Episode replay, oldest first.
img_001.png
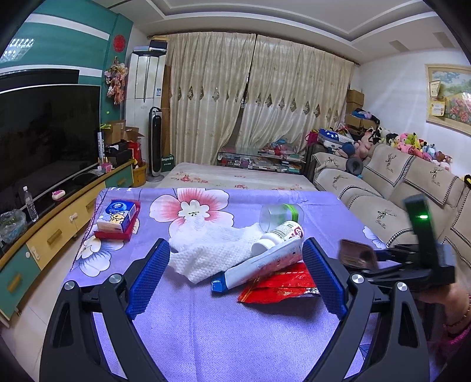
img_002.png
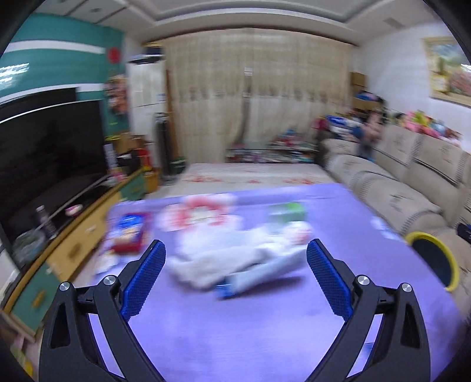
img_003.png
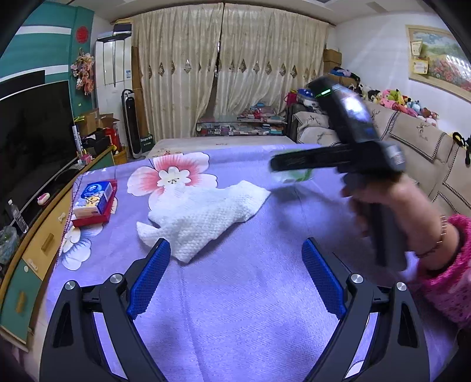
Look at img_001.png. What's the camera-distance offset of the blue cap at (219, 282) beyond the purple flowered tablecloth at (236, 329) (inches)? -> 2.0
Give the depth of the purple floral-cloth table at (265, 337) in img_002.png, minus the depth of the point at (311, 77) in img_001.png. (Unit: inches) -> -80.8
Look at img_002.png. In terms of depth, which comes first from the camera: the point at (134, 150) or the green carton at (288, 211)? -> green carton at (288, 211)
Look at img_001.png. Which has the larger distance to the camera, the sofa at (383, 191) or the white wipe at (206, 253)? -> sofa
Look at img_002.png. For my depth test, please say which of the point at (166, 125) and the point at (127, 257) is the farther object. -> point at (166, 125)
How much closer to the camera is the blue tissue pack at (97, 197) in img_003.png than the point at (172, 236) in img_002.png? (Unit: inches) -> 3.7
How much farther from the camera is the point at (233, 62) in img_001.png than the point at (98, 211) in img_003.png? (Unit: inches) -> 77.7
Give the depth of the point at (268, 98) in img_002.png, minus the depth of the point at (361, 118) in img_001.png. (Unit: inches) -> 19.1
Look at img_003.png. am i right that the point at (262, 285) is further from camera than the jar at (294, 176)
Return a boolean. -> false
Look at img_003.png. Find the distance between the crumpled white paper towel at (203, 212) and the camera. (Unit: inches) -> 8.1
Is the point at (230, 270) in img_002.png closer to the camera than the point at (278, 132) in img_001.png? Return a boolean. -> true
